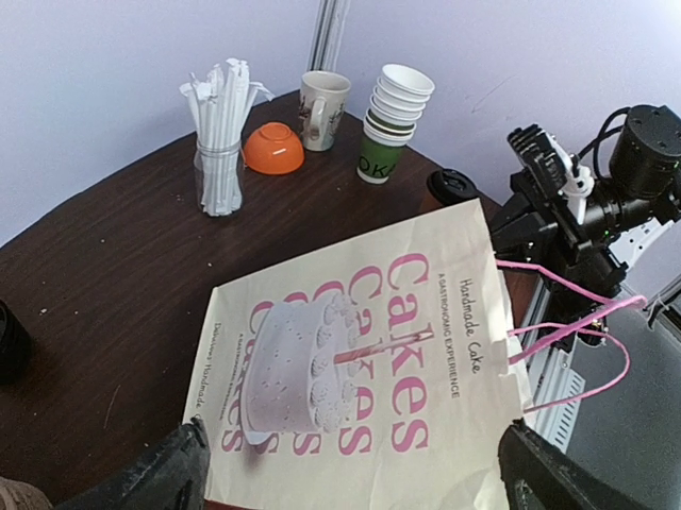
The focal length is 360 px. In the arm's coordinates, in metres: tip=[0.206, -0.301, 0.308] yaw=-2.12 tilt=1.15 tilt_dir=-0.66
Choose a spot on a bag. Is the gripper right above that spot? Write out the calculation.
Bag: pixel (353, 385)
Going straight down, the gripper lands at: (308, 483)
Offset right in the picture: about 0.022 m
Offset up in the picture: about 0.060 m
Picture right, in the arm's axes = (cos(yaw), sin(yaw)) = (cos(-2.12), sin(-2.12)) = (-0.522, -0.853)
Picture up, in the arm's axes = (-sin(yaw), cos(yaw)) = (0.853, -0.522)
Move = offset right * picture right + offset up * picture up = 0.022 * (-0.522, -0.853) + 0.060 * (0.853, -0.522) = (0.040, -0.050) m
Goal = tip + move = (0.206, -0.301) + (0.040, -0.050) = (0.246, -0.351) m
Distance to move = sqrt(0.040^2 + (-0.050)^2) = 0.064 m
Lined up (within 0.02 m)? 0.064 >= 0.02, so no
